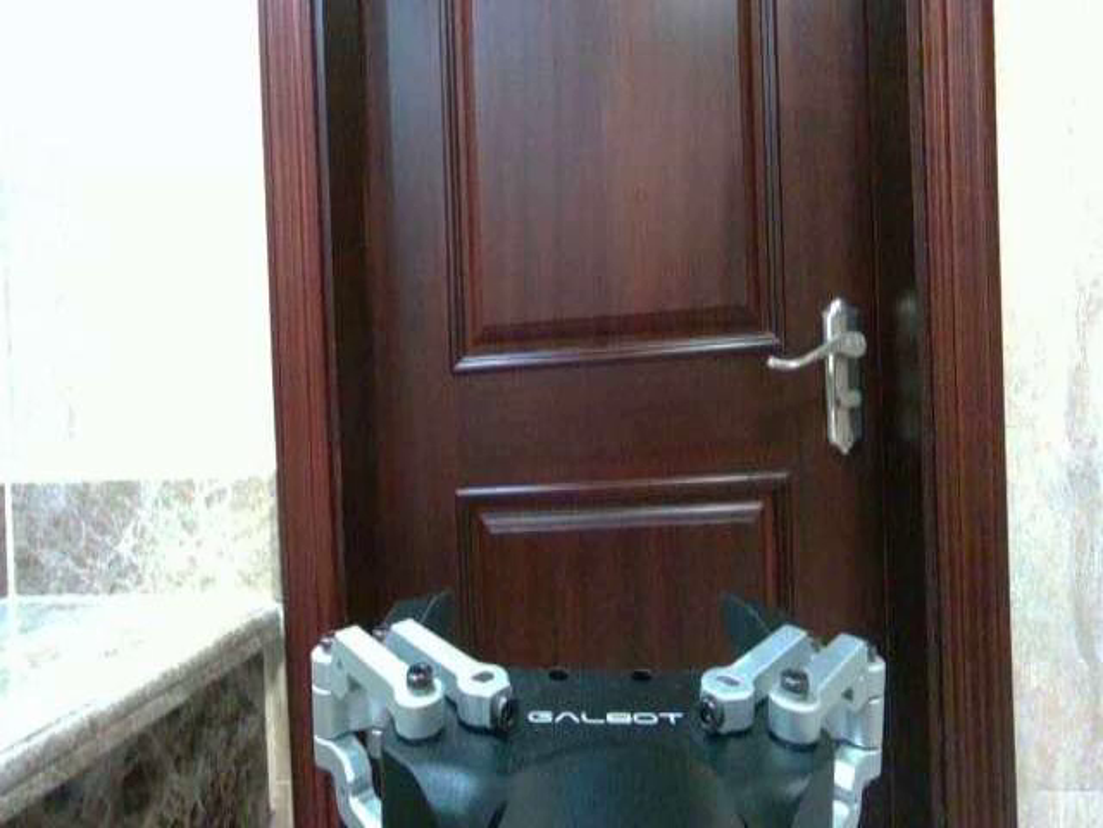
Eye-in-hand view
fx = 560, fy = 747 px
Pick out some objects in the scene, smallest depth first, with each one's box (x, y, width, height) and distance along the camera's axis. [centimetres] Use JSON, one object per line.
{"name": "silver door handle", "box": [767, 298, 100, 157], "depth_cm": 65.6}
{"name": "brown wooden door", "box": [346, 0, 540, 668], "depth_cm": 72.9}

